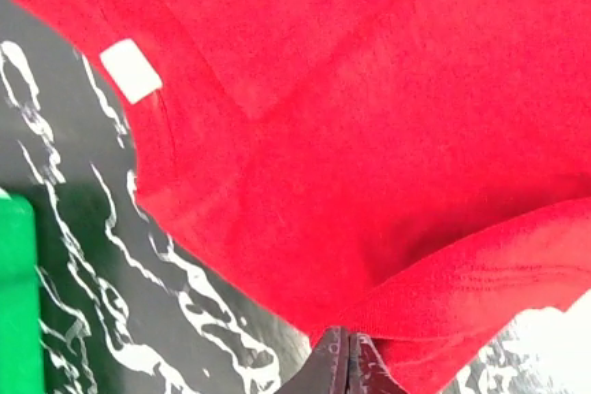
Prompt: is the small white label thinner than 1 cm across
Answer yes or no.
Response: No.

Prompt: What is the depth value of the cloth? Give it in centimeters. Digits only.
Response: 26.6

